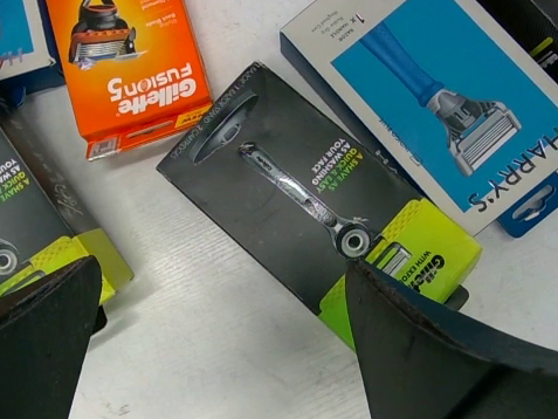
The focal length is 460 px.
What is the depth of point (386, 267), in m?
0.275
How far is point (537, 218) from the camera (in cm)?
30.4
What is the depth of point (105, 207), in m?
0.349
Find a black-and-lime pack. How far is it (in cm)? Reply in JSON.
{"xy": [287, 184], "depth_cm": 28.4}
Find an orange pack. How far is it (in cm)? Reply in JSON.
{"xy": [123, 32], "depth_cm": 33.8}
